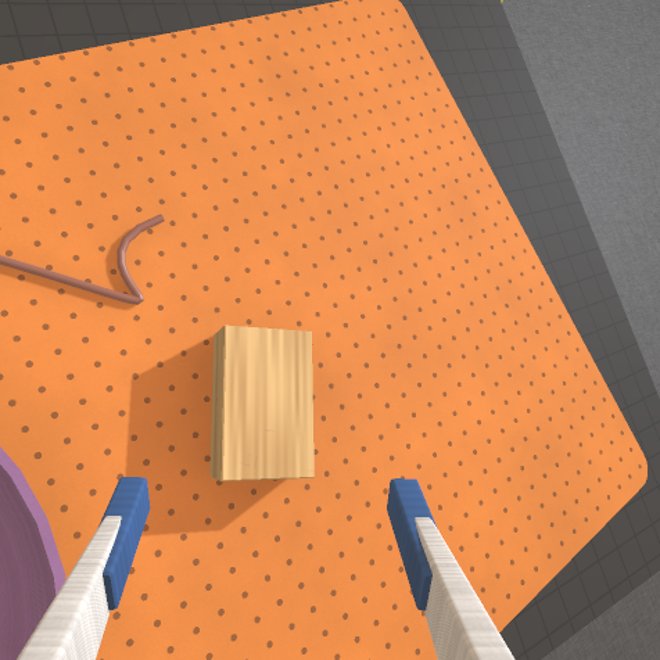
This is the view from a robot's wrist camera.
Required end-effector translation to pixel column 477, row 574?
About 101 millimetres to the right, 107 millimetres down and 63 millimetres forward.
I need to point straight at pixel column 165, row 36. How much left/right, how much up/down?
52 millimetres to the left and 138 millimetres up should do it.
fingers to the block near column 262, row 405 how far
That's about 60 millimetres.
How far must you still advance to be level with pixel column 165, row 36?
168 millimetres forward.
